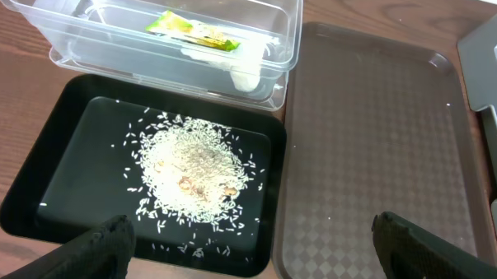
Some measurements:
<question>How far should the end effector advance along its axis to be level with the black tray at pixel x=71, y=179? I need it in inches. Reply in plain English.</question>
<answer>It's 7.2 inches.</answer>
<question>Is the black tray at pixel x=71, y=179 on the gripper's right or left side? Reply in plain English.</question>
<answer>That's left.</answer>
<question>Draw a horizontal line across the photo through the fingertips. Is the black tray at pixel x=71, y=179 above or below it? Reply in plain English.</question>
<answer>The black tray at pixel x=71, y=179 appears above the fingertips in the photo.</answer>
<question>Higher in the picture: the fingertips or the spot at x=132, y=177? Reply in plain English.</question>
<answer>In the picture, the spot at x=132, y=177 appears higher than the fingertips.</answer>
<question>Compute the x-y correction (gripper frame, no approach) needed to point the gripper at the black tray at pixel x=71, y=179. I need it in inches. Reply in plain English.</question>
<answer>Shift 8.3 inches left and 4.4 inches down.</answer>
